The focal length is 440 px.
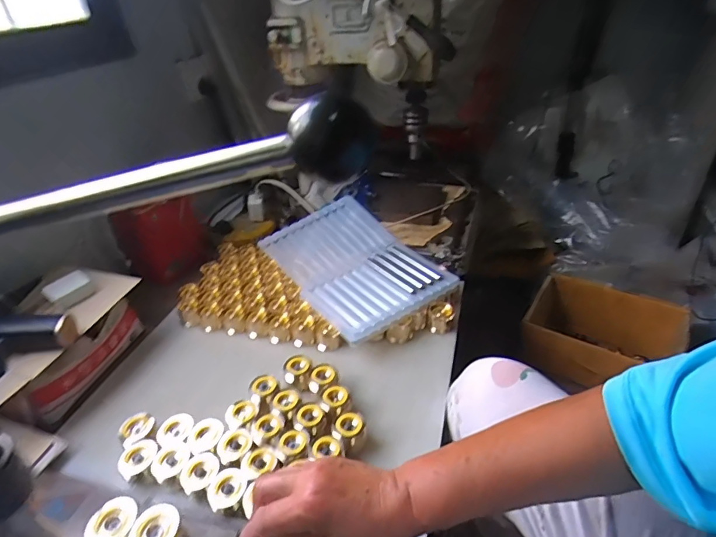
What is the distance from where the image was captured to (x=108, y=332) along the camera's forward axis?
67.9 centimetres

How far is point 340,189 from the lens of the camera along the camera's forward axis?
957mm

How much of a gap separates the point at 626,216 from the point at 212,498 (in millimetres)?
1169

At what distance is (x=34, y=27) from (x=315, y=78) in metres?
0.447

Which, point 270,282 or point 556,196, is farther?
point 556,196

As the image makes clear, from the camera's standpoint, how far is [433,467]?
1.167 ft

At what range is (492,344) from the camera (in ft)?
4.273

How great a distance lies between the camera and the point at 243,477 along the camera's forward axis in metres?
0.492

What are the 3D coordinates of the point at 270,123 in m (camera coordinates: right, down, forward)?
(-0.201, -0.335, 1.022)

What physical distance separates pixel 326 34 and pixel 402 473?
74.1cm

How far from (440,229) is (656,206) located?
0.634m

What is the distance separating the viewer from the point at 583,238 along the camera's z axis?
1124mm

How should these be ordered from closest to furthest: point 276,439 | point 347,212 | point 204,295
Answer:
point 276,439, point 204,295, point 347,212

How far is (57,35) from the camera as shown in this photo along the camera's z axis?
712 mm

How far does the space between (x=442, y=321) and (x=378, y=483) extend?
0.380 metres

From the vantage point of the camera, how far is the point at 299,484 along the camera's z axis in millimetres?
345

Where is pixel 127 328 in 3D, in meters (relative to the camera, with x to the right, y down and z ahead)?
(-0.376, 0.098, 0.722)

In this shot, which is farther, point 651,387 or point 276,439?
point 276,439

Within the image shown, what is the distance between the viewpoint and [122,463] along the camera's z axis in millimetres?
511

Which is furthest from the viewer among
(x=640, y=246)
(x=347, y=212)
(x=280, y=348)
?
(x=640, y=246)

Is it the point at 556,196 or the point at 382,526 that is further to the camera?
the point at 556,196

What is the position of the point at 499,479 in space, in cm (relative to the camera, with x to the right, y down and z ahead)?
(11.0, 16.3, 34.3)

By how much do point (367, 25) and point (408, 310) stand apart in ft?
1.573
